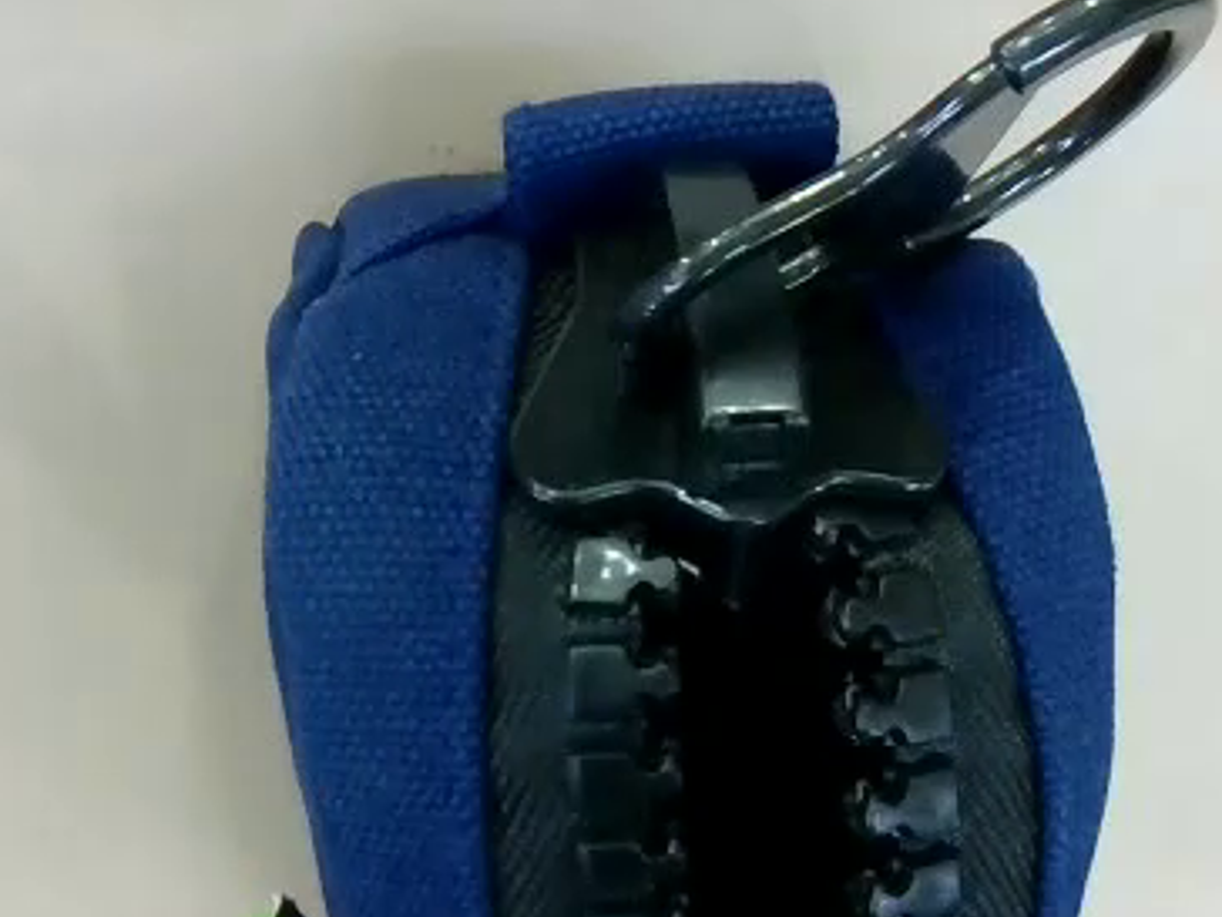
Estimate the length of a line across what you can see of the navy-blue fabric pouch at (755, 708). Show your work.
Real size ≈ 7.0 cm
Endpoints: (287, 708), (1109, 708)
Size in the image = 1109 − 287 = 822 px
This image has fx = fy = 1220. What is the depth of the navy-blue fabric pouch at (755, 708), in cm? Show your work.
Depth = focal length × real size / size in the image = 1220 × 7.0 / 822 = 10.4 cm
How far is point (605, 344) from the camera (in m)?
0.095
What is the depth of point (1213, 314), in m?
0.178
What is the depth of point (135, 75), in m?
0.154
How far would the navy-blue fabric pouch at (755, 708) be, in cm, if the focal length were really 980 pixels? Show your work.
Depth = focal length × real size / size in the image = 980 × 7.0 / 822 = 8.3 cm
